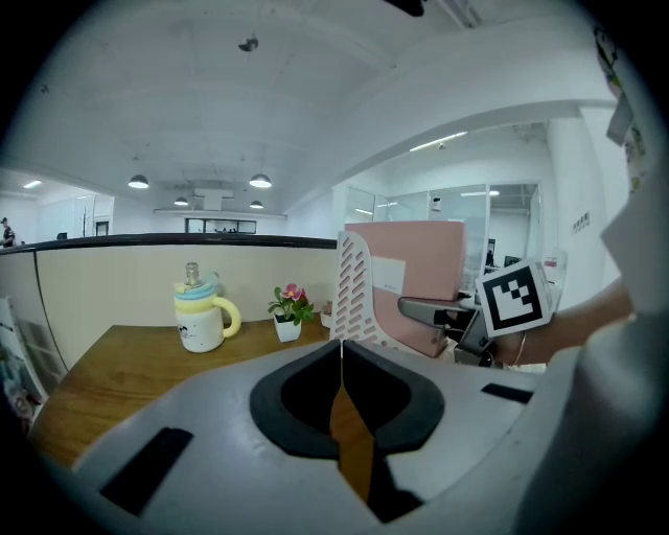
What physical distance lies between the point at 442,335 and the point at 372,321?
127 millimetres

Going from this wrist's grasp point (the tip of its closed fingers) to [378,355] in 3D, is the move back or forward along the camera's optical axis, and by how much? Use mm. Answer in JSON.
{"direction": "back", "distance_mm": 28}

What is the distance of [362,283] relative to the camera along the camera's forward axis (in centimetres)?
30.6

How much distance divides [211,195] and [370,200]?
487.7cm

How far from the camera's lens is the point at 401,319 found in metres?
0.24

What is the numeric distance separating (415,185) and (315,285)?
3.61 meters

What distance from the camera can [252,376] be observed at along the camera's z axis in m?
0.06

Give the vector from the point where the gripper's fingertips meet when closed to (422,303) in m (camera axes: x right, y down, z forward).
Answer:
(0.110, 0.001, 0.089)

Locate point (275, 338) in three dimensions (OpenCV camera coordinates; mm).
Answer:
(-176, 210, 408)

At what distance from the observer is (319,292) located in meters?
0.61

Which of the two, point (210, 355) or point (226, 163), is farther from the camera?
point (226, 163)

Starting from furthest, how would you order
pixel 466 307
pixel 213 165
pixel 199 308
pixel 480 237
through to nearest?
pixel 213 165 > pixel 480 237 > pixel 199 308 > pixel 466 307

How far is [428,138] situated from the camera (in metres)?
1.22

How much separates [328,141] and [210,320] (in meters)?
3.42

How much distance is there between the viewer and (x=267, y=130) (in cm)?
240.9

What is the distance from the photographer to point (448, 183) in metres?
2.48

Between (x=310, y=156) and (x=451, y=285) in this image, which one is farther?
(x=310, y=156)

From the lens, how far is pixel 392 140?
147.4 centimetres

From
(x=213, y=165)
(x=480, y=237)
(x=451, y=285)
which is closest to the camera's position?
(x=451, y=285)

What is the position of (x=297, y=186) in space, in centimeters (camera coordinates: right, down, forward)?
(-106.0, -209.1, 388.4)

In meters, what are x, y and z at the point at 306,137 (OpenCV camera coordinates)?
(-0.634, -2.666, 2.733)

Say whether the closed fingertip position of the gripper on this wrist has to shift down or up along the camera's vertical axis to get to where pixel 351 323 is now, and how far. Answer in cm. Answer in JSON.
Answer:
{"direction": "down", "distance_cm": 7.5}

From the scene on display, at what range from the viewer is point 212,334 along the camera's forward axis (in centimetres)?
30.4

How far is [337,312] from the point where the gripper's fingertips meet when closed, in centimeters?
26.9

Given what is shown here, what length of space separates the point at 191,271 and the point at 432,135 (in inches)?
79.65

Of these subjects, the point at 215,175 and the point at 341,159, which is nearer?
the point at 341,159

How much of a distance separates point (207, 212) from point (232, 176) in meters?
1.56
